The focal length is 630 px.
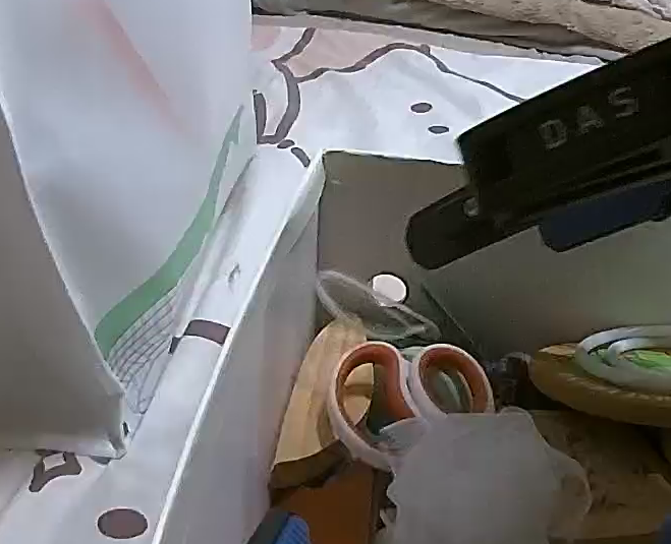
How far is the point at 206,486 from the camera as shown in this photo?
142 millimetres

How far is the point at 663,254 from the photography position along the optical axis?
0.246 m

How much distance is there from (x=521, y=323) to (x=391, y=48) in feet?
1.493

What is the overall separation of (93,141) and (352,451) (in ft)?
0.484

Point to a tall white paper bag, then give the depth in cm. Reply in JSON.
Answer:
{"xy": [79, 48], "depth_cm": 20.0}

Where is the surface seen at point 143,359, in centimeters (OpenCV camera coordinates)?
(-8.8, 3.7, 27.2)

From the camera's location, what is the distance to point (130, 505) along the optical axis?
0.234 metres

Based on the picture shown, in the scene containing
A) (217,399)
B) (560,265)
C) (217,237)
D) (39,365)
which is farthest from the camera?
(217,237)

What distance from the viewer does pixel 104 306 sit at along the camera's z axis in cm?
24.2

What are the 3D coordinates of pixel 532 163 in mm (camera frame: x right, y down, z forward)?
(40, -23, 124)

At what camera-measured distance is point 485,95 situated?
57.0 centimetres

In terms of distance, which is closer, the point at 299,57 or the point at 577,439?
the point at 577,439

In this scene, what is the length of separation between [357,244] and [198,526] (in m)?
0.155

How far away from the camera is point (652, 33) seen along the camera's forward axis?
69.5 centimetres

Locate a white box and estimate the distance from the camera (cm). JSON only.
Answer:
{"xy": [242, 363], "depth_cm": 17.0}

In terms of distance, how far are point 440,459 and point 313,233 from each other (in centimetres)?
11.3

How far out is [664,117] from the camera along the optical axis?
0.101 m

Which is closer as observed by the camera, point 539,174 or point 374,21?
point 539,174

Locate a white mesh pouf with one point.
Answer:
(487, 536)

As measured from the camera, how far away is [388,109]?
1.770ft
